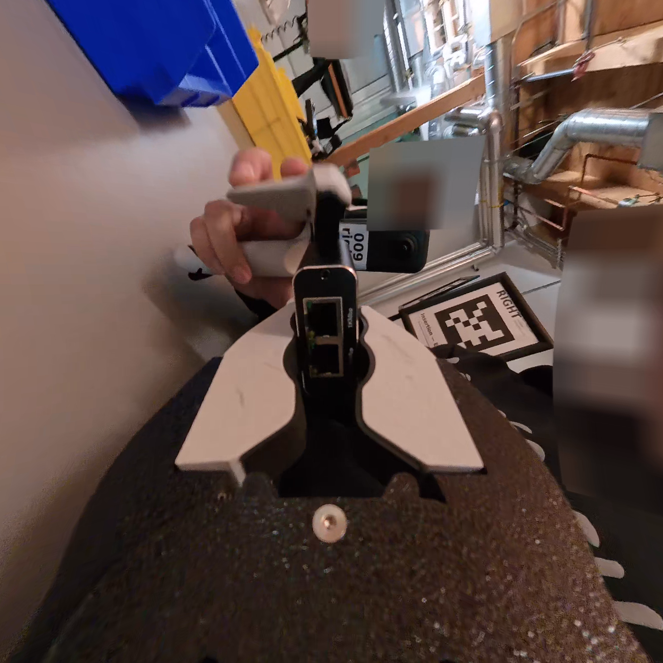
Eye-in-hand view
Q: How distant is pixel [280, 49] from pixel [20, 273] in millimeters? Reply in plain English.
A: Going straight from pixel [20, 273] to pixel [280, 49] covers 6348 millimetres.
Q: How distant is pixel [60, 662] from pixel [7, 648] in millimeters? Reply in plain English.
A: Going straight from pixel [7, 648] to pixel [60, 662] covers 101 millimetres.
Q: How distant is pixel [208, 94] from pixel [85, 341] in millimeters? Reply in plain English.
A: Going straight from pixel [85, 341] to pixel [208, 94] covers 300 millimetres.
Q: closest to cam between pixel [20, 273] and pixel [60, 662]? Reply in plain English.
A: Looking at pixel [20, 273] and pixel [60, 662], the camera sits closer to pixel [60, 662].
Q: Depth estimate for pixel [208, 94], please. In millimeters, please. Reply in plain English.
A: Relative to the camera, pixel [208, 94] sits at a depth of 297 millimetres.
